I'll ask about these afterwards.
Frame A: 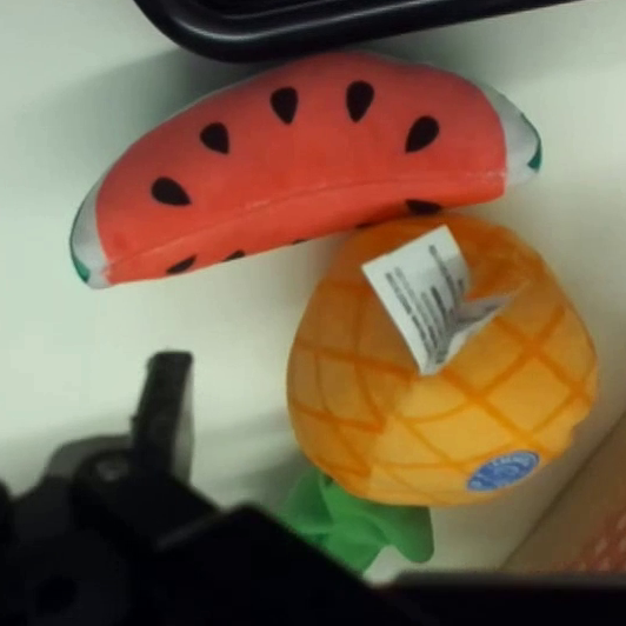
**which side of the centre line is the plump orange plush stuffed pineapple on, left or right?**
Right

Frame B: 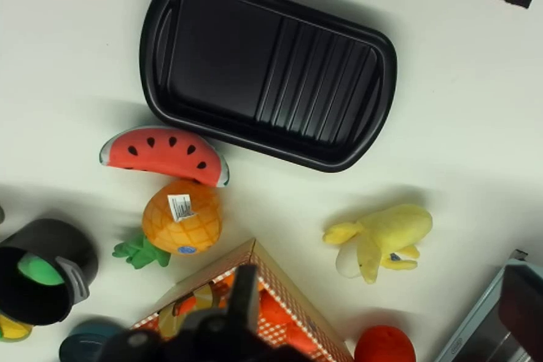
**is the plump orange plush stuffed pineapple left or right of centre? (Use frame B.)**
Left

